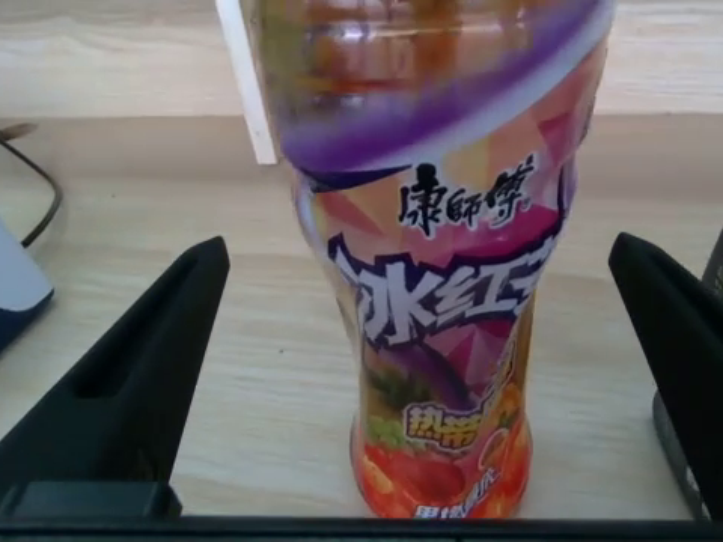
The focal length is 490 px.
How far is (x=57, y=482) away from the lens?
64 mm

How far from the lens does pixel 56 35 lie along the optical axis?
0.50 meters

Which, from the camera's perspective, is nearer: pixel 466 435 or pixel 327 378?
pixel 466 435

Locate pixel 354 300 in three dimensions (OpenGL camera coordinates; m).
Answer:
(-0.001, -0.006, -0.102)

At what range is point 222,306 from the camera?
0.28m

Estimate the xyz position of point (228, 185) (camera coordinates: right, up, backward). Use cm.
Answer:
(-10.5, 6.7, -39.4)

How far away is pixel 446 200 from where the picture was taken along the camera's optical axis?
0.08m

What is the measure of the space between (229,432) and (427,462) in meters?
0.12

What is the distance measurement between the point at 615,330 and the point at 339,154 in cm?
20.6

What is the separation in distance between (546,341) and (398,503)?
0.385 feet

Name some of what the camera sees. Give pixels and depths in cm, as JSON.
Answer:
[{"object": "bottle", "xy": [434, 347], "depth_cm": 10.5}]

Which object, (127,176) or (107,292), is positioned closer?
(107,292)

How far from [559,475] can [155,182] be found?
0.37 metres

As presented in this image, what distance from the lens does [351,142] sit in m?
0.07

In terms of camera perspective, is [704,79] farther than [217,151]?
No

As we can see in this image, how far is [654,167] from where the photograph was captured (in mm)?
327

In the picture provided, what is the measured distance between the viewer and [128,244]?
348 millimetres

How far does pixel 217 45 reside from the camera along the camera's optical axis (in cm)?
46.2
